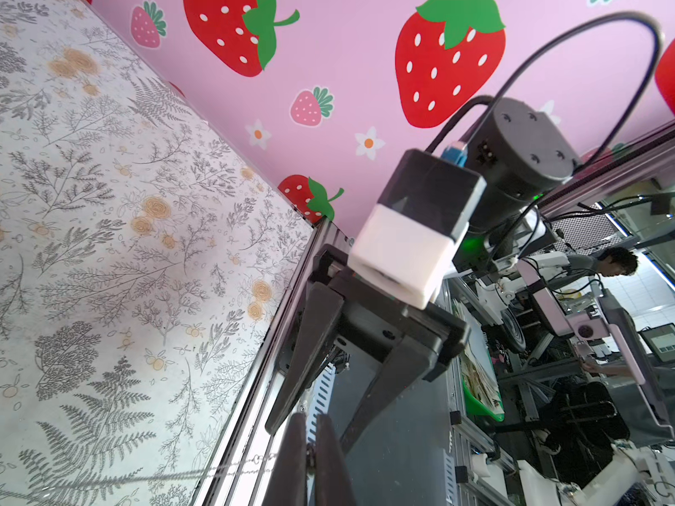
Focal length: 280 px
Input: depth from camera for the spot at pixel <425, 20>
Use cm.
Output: 48.4 cm.
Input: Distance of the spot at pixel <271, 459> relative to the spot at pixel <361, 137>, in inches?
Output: 22.2 in.
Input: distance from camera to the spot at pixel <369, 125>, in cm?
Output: 59.8 cm.
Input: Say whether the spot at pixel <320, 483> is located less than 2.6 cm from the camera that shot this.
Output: No.
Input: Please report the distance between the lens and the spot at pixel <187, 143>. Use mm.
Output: 516 mm.
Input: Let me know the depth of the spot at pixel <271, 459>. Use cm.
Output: 36.0 cm.
